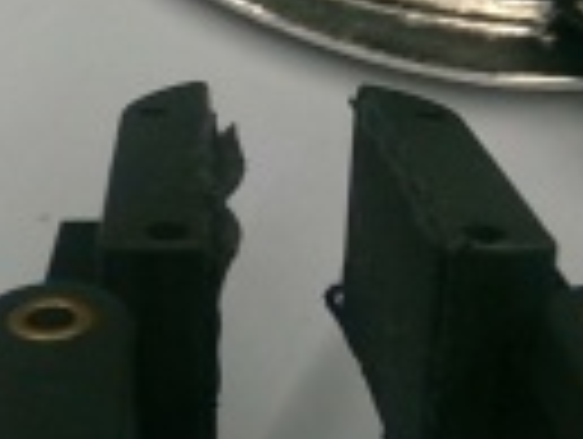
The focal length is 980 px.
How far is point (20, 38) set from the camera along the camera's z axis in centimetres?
16.4

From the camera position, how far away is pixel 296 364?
136mm

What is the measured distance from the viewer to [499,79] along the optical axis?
0.524ft

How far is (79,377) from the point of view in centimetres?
6.7

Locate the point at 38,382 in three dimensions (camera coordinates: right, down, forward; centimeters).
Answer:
(-1.7, 1.1, 6.6)

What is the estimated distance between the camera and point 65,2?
0.169 meters

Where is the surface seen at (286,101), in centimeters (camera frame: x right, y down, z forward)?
(-0.1, -1.9, 16.0)

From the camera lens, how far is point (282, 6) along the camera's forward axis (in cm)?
16.5

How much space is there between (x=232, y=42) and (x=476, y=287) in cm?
9.8

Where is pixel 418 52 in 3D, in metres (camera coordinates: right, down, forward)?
(0.020, -0.027, 0.161)

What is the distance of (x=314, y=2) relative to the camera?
0.165 metres

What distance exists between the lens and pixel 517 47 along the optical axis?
16.1 cm

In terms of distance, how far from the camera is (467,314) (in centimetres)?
7.9
